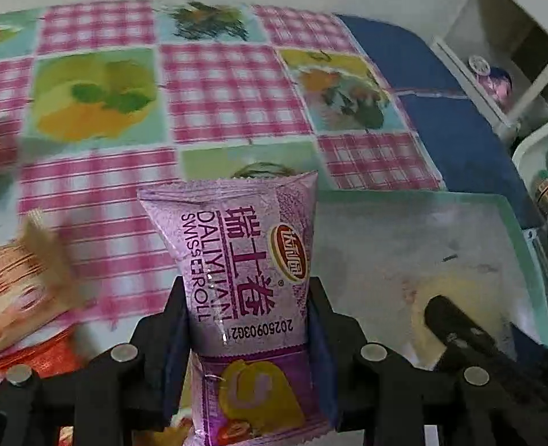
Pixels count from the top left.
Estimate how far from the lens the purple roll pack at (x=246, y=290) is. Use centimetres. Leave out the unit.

9.7

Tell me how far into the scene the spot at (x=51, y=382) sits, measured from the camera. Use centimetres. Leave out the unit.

6.5

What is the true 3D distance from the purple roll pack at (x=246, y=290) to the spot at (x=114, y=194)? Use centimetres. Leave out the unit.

16.5

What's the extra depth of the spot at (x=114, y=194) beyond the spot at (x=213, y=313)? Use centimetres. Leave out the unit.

12.7

